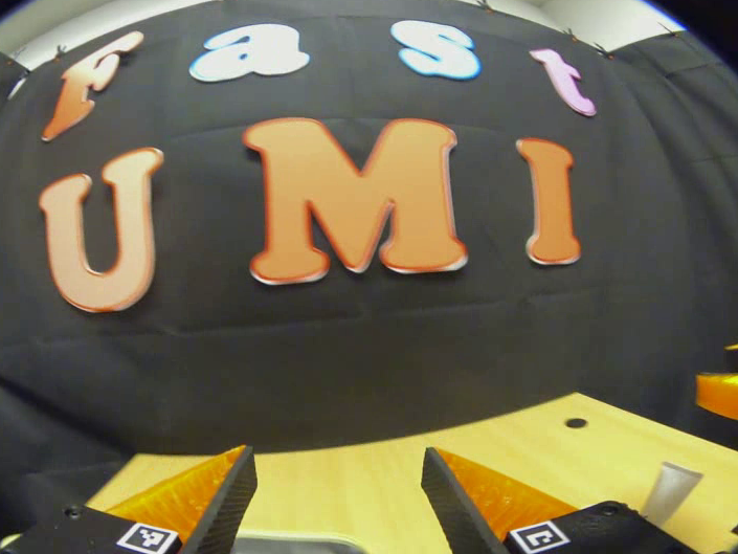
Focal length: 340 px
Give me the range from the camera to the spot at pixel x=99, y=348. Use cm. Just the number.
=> 51.5
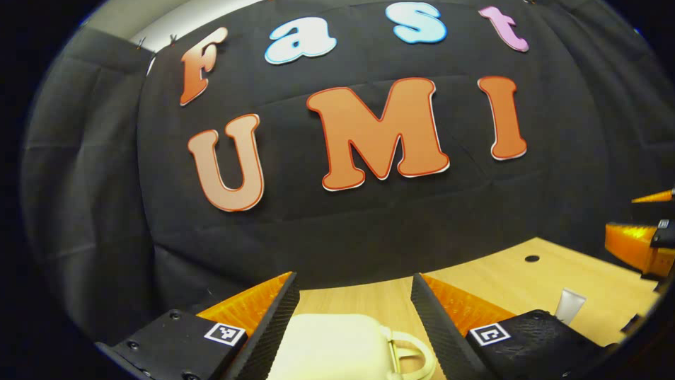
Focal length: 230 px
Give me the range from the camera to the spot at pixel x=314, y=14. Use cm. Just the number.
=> 54.0
